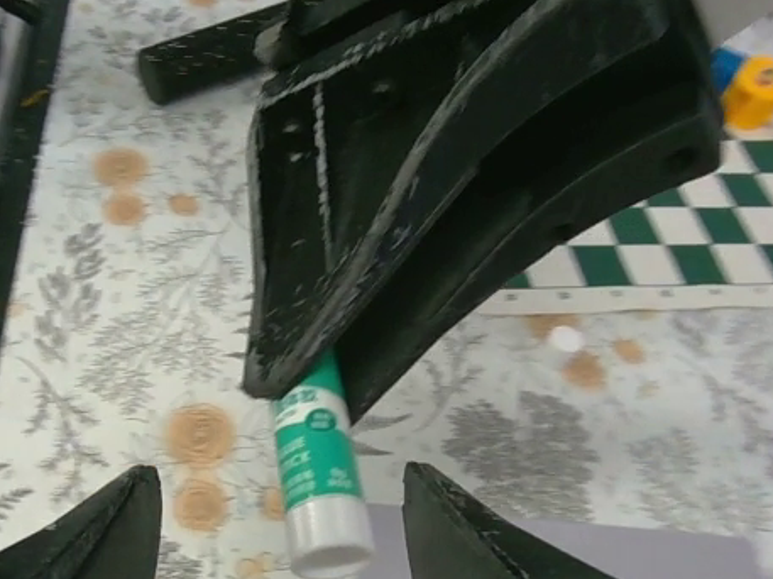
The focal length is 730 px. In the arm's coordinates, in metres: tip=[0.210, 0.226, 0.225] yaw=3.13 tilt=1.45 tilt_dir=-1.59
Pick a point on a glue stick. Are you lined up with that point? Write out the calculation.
Glue stick: at (328, 525)
Spot straight below the gripper: (271, 522)
Error right in the picture ≈ 0.012 m
Error up in the picture ≈ -0.004 m
Picture right, in the arm's axes = (cos(yaw), sin(yaw)) = (cos(3.13), sin(3.13)) = (-1.000, 0.012)
Picture up, in the arm's axes = (-sin(yaw), cos(yaw)) = (-0.012, -1.000)
Move = error right * picture right + error up * picture up = 0.012 * (-1.000, 0.012) + (-0.004) * (-0.012, -1.000) = (-0.012, 0.004) m
Target = tip + move = (0.210, 0.226) + (-0.012, 0.004) = (0.198, 0.230) m
Distance to move = sqrt((-0.012)^2 + 0.004^2) = 0.013 m
Lined up (within 0.02 m)? 0.013 < 0.02, so yes
